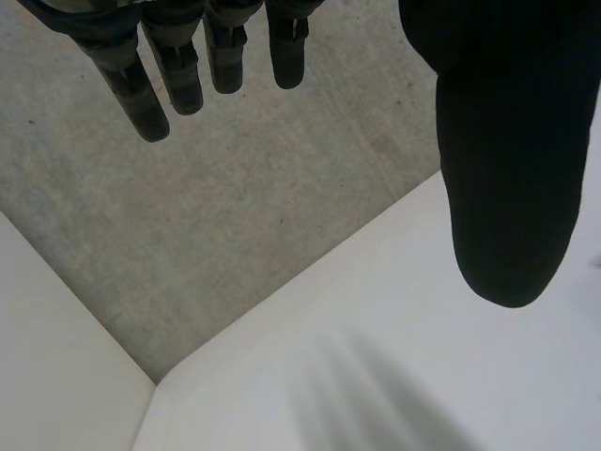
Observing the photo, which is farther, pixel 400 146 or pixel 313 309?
pixel 400 146

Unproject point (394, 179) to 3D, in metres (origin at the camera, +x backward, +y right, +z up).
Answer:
(-0.705, 0.179, 0.093)

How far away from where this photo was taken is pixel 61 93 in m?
0.588

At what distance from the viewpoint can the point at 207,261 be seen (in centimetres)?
66.1

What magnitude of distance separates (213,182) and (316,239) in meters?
0.213

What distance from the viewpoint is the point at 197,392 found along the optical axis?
528 millimetres

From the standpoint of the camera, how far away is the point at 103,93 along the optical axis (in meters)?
0.599

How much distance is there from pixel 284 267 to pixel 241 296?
0.309 feet

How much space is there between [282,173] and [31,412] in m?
0.477

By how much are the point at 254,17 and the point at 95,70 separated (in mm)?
276

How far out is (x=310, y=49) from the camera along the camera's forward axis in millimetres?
648

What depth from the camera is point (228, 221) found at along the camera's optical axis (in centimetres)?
65.9

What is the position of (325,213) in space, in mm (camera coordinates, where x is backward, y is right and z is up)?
(-689, 45, 28)

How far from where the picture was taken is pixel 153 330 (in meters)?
0.658

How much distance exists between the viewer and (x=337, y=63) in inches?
25.98

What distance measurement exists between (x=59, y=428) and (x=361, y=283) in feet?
1.308

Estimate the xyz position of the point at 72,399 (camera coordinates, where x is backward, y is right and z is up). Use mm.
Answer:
(-458, -287, -215)

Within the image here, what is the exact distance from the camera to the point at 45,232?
23.97 inches

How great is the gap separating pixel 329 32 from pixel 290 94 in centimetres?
13.0
